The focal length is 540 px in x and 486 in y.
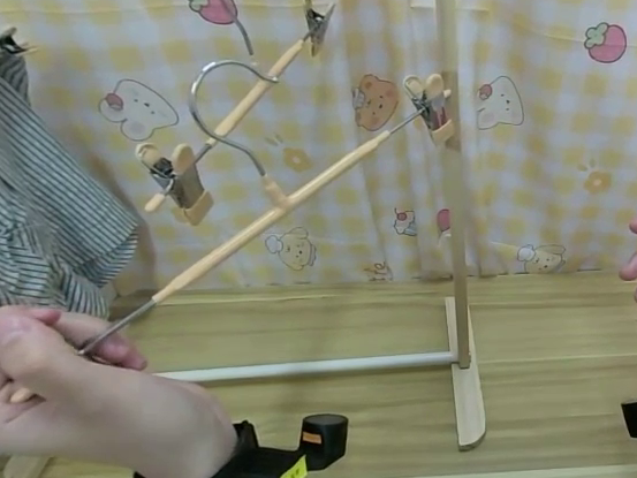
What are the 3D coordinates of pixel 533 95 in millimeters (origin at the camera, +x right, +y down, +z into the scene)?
(222, -170, 533)

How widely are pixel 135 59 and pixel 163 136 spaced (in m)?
0.092

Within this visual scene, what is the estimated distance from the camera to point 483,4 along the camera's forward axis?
51.8cm

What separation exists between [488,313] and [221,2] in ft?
1.528

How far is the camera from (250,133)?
636 millimetres

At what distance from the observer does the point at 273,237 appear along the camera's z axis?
2.396 feet

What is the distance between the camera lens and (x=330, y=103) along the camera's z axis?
56.2 cm

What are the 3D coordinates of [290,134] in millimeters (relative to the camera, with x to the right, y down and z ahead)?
(-28, -125, 609)

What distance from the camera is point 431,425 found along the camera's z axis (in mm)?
532

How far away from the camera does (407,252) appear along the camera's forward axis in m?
0.705

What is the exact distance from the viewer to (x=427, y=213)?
2.058 ft

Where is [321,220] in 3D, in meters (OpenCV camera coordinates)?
(0.005, -0.025, 0.679)

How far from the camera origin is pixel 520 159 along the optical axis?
23.52 inches

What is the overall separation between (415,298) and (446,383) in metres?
0.165

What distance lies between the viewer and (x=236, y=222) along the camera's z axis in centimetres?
71.6
